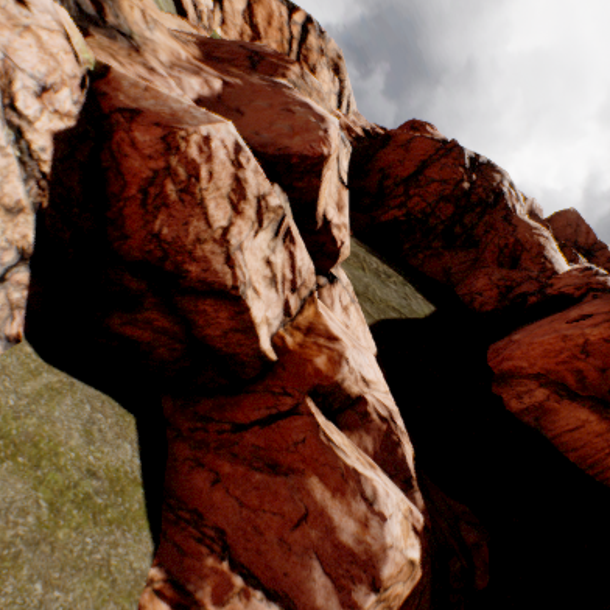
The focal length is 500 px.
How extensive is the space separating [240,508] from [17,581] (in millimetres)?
3589

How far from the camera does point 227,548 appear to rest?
9053 mm

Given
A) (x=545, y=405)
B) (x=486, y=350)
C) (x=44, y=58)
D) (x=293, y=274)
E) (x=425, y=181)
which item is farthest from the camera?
(x=425, y=181)

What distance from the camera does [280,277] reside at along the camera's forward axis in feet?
40.8

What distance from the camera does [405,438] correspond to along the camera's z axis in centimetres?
1261

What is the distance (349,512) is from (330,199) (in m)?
9.04

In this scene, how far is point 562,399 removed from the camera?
18263 mm

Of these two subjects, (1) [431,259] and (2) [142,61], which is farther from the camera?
(1) [431,259]

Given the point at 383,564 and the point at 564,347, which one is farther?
the point at 564,347

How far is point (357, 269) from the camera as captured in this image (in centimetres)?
2537

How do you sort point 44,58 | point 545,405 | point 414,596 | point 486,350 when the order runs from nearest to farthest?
1. point 44,58
2. point 414,596
3. point 545,405
4. point 486,350

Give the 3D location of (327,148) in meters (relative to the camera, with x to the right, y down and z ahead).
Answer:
(0.68, -4.22, 13.25)

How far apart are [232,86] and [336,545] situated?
1225cm

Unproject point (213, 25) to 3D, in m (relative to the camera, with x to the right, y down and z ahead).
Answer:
(-8.40, -26.88, 48.47)

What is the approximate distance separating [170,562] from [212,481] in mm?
1531

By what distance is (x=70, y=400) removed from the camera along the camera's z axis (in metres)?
9.32

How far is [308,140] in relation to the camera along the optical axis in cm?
1302

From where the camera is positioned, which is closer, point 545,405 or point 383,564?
point 383,564

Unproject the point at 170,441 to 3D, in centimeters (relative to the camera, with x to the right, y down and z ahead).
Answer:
(-262, 272, 1063)

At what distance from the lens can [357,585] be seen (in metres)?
9.10

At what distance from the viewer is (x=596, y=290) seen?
24.0 metres

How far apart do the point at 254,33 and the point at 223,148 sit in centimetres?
4985

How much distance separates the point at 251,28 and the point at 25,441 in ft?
180
